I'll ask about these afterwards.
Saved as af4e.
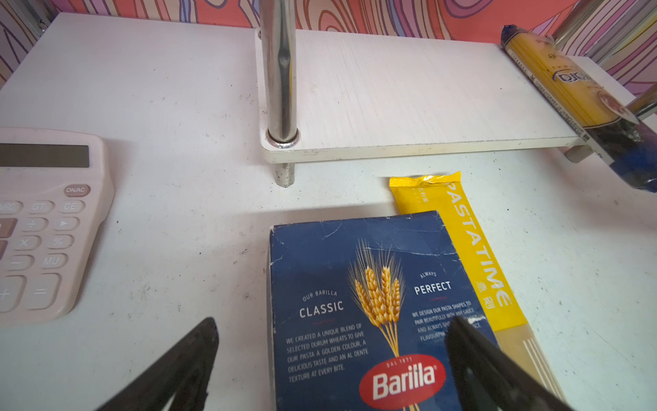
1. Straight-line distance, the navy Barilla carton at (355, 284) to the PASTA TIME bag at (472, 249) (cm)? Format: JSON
{"estimate_cm": 13.9}
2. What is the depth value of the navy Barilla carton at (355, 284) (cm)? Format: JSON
{"estimate_cm": 15.4}
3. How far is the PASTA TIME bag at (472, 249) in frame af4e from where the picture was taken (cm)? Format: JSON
{"estimate_cm": 22.3}
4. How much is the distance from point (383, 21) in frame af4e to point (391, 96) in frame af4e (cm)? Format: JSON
{"estimate_cm": 31.8}
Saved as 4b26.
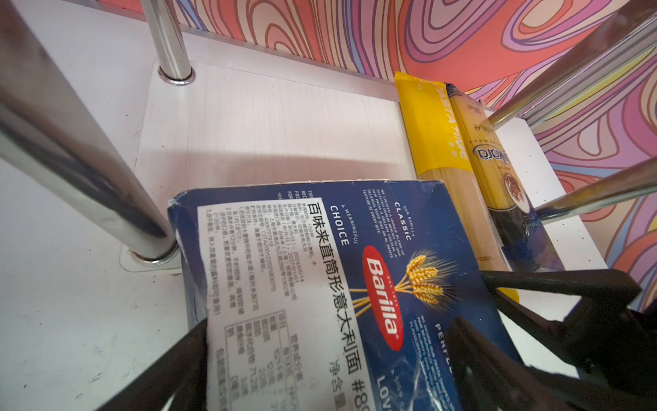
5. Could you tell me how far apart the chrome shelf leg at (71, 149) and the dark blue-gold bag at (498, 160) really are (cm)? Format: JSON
{"estimate_cm": 41.0}
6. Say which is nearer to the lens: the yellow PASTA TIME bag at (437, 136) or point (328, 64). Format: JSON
{"estimate": "yellow PASTA TIME bag at (437, 136)"}
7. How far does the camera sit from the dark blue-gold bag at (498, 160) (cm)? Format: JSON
{"estimate_cm": 32.6}
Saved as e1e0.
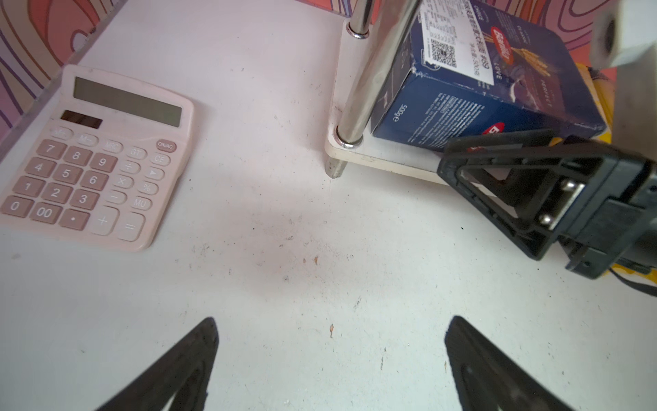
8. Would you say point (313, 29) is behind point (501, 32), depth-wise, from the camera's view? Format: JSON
{"estimate": true}
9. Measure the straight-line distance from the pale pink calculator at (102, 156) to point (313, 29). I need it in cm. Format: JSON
{"estimate_cm": 33.7}
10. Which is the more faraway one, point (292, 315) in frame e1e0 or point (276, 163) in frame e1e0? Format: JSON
{"estimate": "point (276, 163) in frame e1e0"}
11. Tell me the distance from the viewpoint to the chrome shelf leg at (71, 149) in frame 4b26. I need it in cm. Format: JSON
{"estimate_cm": 7.2}
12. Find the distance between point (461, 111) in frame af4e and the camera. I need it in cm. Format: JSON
{"estimate_cm": 27.3}
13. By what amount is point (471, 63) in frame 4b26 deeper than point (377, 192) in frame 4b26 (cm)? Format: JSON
{"estimate_cm": 33.4}
